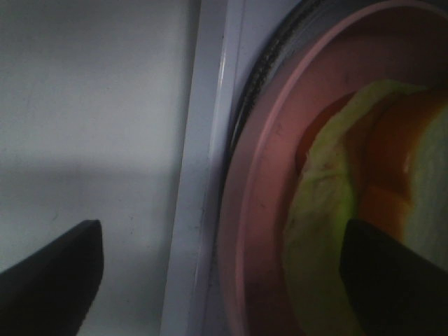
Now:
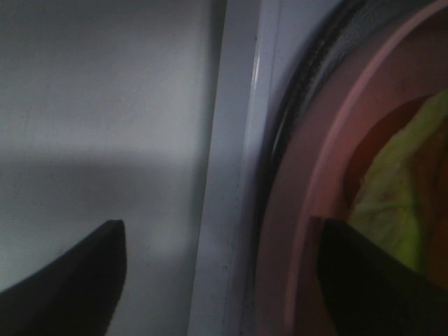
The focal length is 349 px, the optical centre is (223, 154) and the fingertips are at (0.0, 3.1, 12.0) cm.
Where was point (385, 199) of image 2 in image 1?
[325, 169]
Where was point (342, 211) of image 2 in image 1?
[293, 180]
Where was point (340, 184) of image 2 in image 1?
[292, 159]
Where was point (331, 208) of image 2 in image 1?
[284, 179]
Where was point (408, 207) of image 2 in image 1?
[343, 175]
